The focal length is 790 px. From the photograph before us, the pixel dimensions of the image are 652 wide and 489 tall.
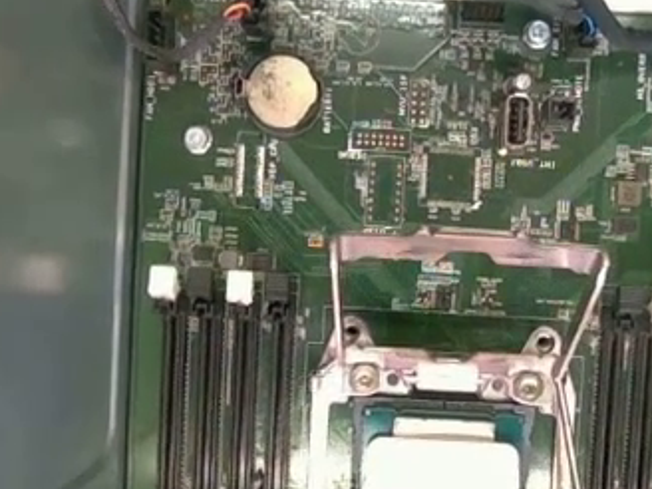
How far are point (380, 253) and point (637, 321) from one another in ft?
0.244

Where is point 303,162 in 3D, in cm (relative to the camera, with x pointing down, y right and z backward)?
(-2.4, -0.6, -23.1)

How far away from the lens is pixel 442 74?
227 millimetres

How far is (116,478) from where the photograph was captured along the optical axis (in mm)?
233

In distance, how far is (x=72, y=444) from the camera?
20.4cm

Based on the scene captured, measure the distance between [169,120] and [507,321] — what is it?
0.114 m

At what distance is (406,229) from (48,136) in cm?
9.7

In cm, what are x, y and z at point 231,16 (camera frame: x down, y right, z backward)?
(-5.9, -2.4, -21.1)

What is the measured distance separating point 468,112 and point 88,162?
0.104m

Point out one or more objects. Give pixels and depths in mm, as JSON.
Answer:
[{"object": "cpu", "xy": [442, 486], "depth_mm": 218}, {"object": "metal retention plate", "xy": [470, 243], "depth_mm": 220}]

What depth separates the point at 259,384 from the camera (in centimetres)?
23.0

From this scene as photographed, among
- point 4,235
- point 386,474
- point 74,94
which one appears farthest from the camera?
point 386,474

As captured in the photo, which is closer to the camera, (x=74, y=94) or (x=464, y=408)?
(x=74, y=94)

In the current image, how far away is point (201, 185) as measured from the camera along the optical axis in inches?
9.20

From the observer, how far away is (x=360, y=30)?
9.03 inches

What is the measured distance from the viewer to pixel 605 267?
0.214m

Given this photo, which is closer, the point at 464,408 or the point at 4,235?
the point at 4,235

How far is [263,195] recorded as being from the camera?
232mm
